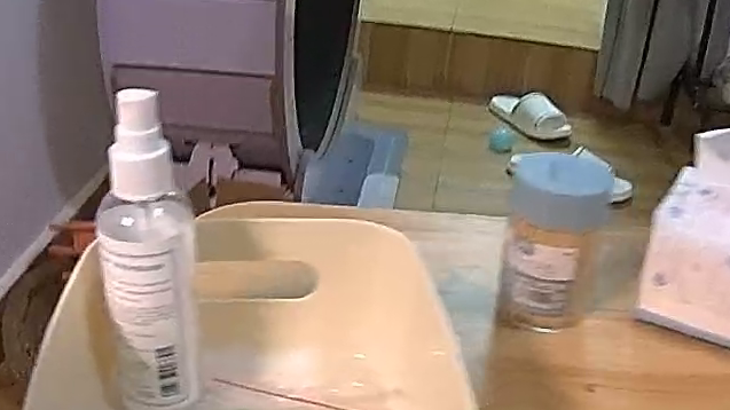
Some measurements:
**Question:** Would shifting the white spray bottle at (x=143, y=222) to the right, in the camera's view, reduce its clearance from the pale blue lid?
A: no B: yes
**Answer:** B

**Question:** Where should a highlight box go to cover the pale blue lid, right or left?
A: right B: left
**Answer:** A

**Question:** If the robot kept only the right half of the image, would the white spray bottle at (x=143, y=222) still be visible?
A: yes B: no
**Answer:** B

